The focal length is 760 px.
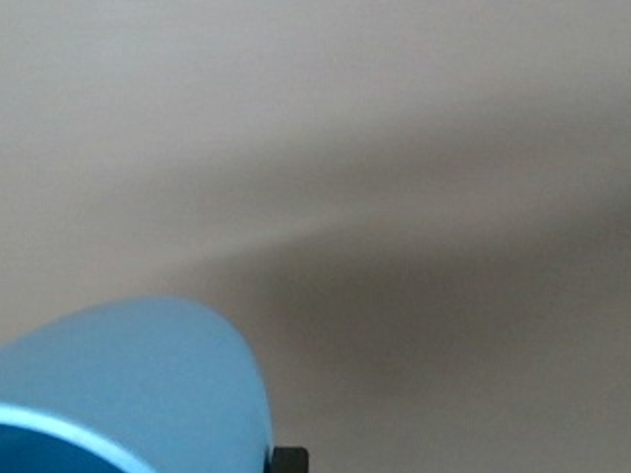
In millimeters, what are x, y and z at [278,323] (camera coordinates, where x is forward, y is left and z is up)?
(358, 18, -41)

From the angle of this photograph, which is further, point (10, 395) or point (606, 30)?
point (606, 30)

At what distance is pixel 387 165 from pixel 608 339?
0.453ft

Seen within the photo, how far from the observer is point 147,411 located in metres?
0.125

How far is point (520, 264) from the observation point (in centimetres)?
35.5

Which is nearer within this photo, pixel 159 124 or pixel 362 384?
pixel 159 124

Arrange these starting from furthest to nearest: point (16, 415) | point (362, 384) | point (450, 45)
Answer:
point (362, 384)
point (450, 45)
point (16, 415)

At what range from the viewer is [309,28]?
0.324m

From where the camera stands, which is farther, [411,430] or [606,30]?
[411,430]

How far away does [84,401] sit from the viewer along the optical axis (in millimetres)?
118

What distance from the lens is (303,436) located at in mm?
373

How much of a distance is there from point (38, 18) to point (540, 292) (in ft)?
0.845

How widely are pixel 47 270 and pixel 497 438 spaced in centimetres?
23.0

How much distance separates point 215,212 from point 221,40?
0.250 feet

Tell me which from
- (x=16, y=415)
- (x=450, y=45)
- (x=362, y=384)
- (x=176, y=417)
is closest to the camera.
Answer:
(x=16, y=415)

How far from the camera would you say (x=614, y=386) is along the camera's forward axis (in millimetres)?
373

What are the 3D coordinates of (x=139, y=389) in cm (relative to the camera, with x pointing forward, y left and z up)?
(13.4, 3.1, -2.7)

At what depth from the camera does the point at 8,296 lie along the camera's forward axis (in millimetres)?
349

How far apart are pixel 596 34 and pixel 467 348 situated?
15.5 centimetres

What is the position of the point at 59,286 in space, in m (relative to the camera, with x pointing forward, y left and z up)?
(0.349, 0.118, -0.023)

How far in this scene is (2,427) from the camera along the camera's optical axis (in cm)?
16.6

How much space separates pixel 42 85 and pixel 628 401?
0.314 meters

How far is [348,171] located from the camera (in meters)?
0.341
